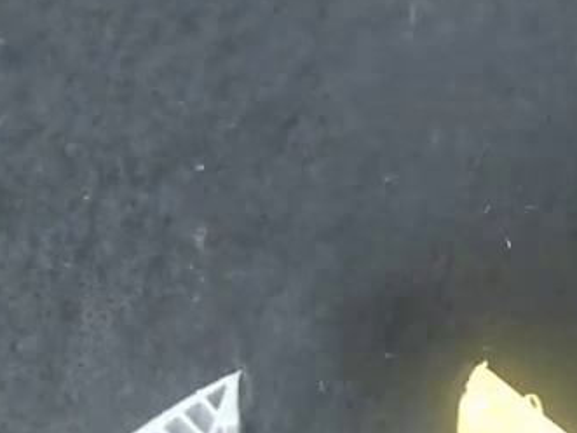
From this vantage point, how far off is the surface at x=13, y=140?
about 0.157 meters

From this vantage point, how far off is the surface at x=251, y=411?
about 0.164 meters

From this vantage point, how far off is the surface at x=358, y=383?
about 0.165 meters

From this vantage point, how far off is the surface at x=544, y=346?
about 0.167 meters

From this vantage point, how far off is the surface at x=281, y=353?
about 0.163 meters

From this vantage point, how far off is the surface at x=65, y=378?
about 0.161 meters

